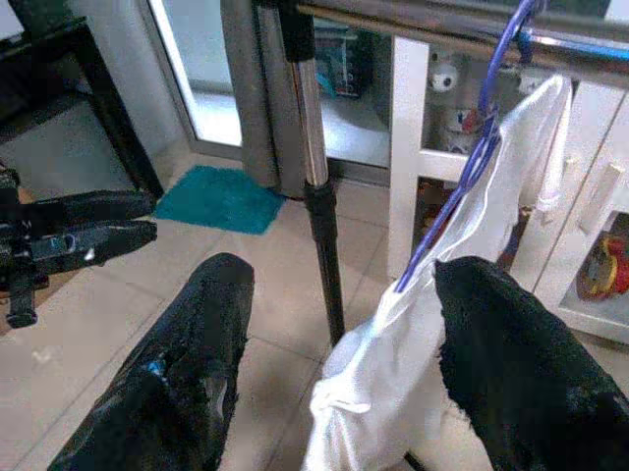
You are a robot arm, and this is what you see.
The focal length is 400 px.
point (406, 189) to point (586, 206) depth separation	6 inches
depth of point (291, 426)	35 inches
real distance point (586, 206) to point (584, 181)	2 inches
